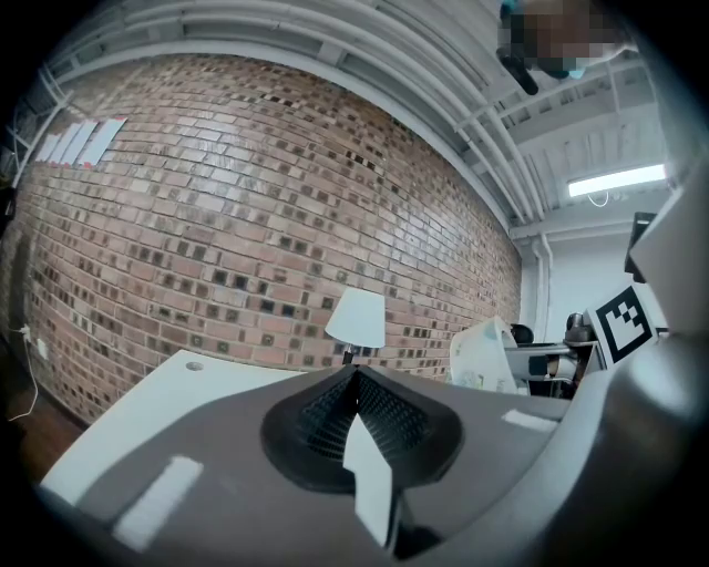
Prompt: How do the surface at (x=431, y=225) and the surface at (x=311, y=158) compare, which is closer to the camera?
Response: surface at (x=311, y=158)

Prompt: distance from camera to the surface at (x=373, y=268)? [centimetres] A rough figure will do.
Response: 74

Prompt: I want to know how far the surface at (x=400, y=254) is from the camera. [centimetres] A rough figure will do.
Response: 82

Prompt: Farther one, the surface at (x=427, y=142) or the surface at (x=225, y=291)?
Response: surface at (x=427, y=142)

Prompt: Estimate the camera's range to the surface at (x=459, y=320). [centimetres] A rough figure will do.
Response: 105

